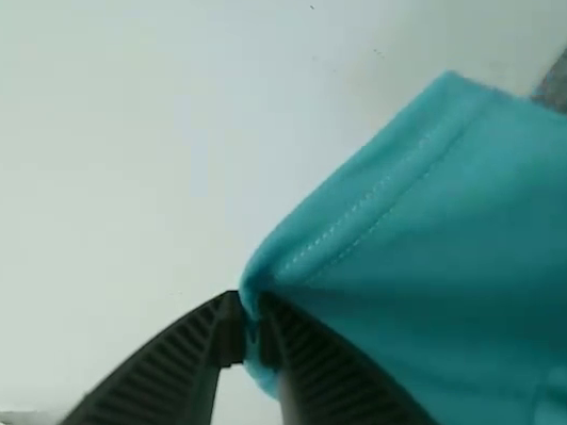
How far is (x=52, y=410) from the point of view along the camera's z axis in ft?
1.294

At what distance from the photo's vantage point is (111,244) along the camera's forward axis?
1.028 ft

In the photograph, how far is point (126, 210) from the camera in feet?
0.990

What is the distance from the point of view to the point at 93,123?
0.258 metres

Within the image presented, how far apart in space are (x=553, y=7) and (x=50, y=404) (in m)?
0.476

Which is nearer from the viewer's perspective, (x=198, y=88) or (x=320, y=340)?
(x=320, y=340)

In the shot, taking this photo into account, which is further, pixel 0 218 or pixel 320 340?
pixel 0 218

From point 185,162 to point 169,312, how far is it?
0.133m

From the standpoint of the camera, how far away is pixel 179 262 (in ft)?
1.121

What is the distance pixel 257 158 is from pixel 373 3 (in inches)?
4.43

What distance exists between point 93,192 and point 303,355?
0.729 ft

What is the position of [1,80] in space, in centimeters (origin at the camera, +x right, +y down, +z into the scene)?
(-13.3, -6.2, 22.5)

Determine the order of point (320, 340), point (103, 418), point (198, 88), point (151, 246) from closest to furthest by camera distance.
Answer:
point (103, 418)
point (320, 340)
point (198, 88)
point (151, 246)

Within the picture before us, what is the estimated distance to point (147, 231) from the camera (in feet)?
1.038

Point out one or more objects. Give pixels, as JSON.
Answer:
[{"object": "teal shirt", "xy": [447, 267]}]

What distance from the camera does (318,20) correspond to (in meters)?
0.263

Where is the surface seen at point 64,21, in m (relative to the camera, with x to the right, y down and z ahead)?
(-0.098, -0.085, 0.214)

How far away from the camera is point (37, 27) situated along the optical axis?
212mm
